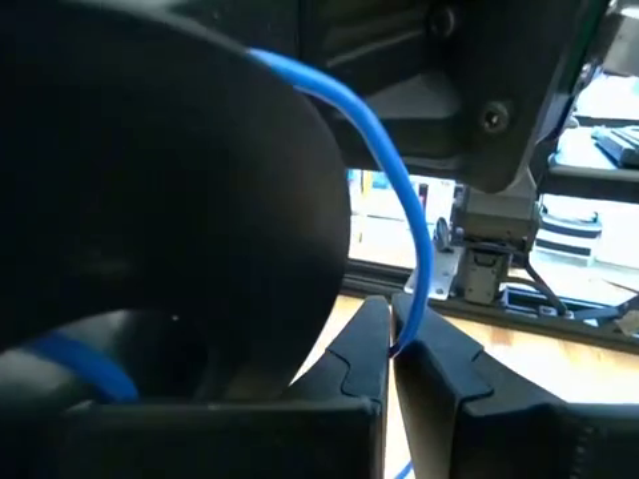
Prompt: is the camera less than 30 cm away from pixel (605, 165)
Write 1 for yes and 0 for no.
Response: 0

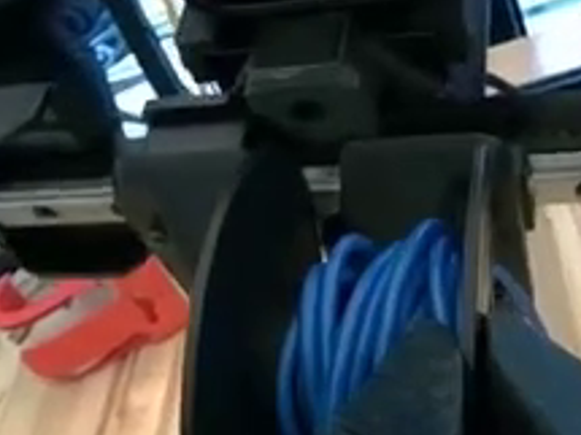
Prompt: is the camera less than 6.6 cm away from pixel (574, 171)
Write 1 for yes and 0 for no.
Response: 0

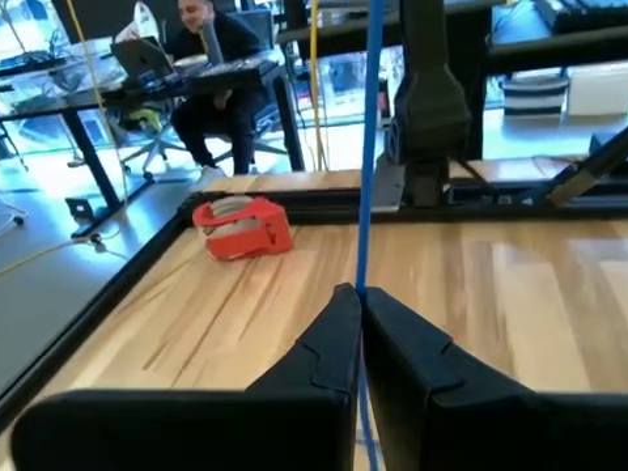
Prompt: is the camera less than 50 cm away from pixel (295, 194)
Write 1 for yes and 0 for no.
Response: 0

